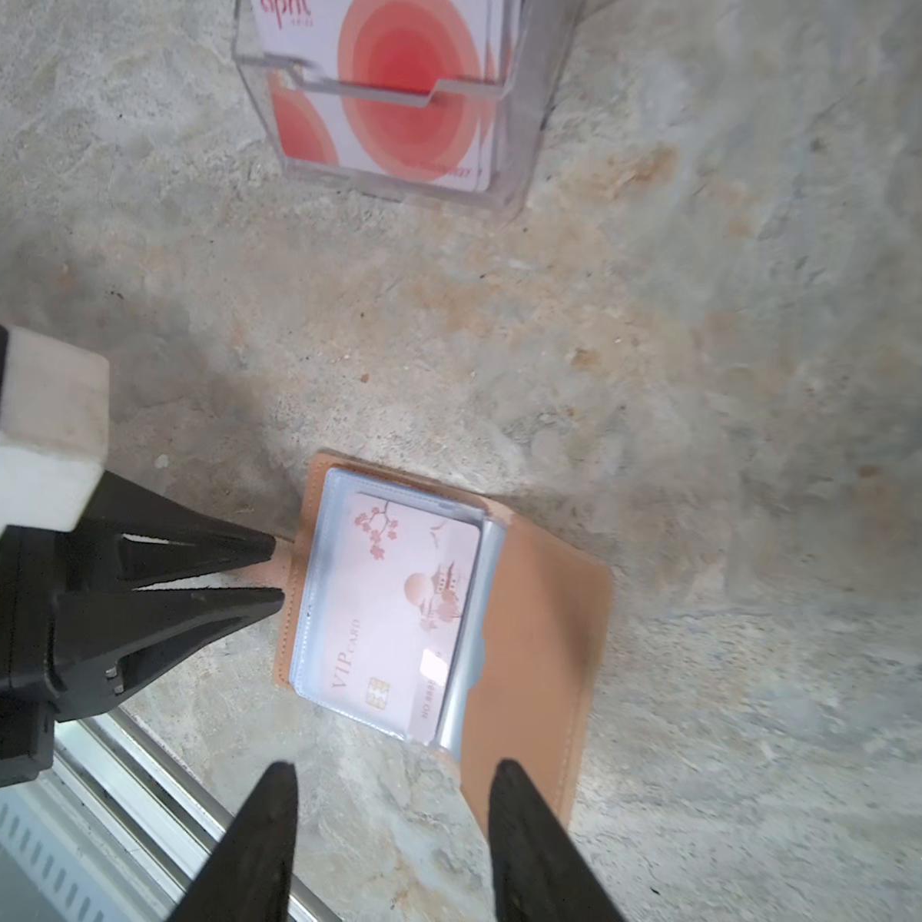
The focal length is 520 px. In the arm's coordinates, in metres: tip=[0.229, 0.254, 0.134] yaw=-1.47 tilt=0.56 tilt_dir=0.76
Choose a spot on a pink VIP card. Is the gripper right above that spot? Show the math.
Pink VIP card: at (391, 606)
Spot straight below the gripper: (496, 618)
Error right in the picture: about -0.046 m
Error up in the picture: about -0.001 m
Picture right, in the arm's axes = (cos(yaw), sin(yaw)) = (cos(-1.47), sin(-1.47)) = (0.101, -0.995)
Picture up, in the arm's axes = (-sin(yaw), cos(yaw)) = (0.995, 0.101)
Move = error right * picture right + error up * picture up = -0.046 * (0.101, -0.995) + (-0.001) * (0.995, 0.101) = (-0.006, 0.046) m
New position = tip + move = (0.229, 0.254) + (-0.006, 0.046) = (0.223, 0.300) m
Length of the move = sqrt((-0.006)^2 + 0.046^2) = 0.046 m
Lined up (within 0.02 m)? 0.046 >= 0.02, so no
